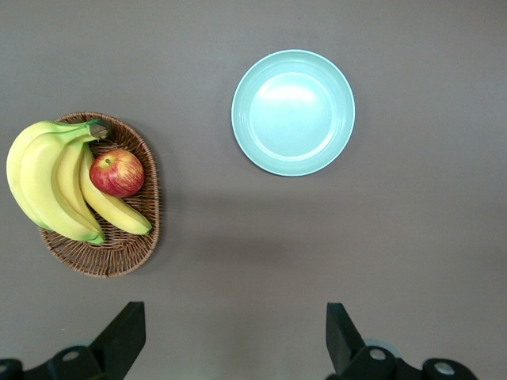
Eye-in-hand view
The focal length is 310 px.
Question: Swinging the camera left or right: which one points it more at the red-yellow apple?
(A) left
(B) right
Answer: (A)

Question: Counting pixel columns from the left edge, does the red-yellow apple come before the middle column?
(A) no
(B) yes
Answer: (B)

